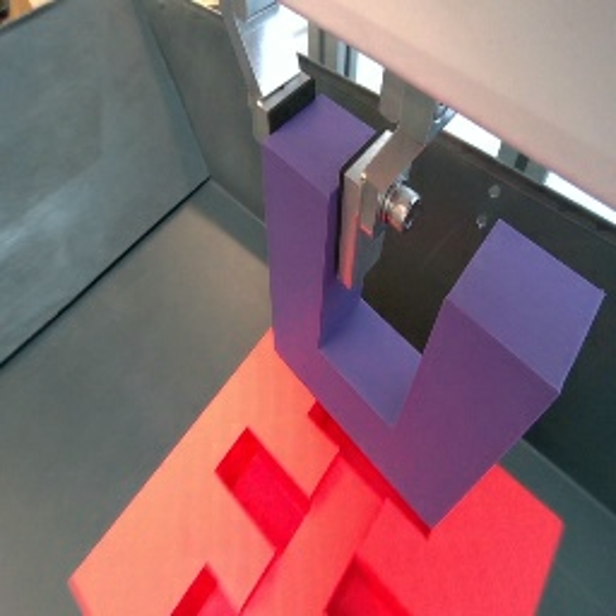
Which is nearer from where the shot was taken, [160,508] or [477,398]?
[477,398]

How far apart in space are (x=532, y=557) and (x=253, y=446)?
0.202 metres

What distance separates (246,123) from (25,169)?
0.778 ft

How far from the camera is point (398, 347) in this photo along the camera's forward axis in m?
0.174

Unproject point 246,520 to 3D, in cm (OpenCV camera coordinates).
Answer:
(-3.7, 10.8, 25.3)

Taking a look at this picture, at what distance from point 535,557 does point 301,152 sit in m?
0.240

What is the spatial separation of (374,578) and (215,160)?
38.2 cm

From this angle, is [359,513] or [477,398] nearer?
[477,398]

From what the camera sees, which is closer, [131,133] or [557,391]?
[557,391]

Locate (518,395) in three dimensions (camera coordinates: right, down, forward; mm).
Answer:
(58, 18, 100)

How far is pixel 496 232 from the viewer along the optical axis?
11.4 centimetres

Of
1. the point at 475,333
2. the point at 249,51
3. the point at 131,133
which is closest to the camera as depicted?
the point at 475,333

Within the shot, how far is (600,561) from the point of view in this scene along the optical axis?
0.915 ft

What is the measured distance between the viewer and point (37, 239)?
39.5cm

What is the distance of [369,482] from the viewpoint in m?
0.277

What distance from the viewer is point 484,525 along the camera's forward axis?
244mm

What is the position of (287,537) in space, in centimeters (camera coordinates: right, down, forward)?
(-1.1, 13.4, 29.0)

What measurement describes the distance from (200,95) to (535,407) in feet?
1.430

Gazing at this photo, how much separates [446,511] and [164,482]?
195 mm

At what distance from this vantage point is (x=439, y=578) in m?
0.232

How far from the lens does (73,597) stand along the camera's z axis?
11.21 inches

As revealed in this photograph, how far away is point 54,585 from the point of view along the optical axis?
28.9 centimetres

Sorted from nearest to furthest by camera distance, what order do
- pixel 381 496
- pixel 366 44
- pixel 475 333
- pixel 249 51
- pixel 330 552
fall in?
pixel 366 44 → pixel 475 333 → pixel 249 51 → pixel 330 552 → pixel 381 496
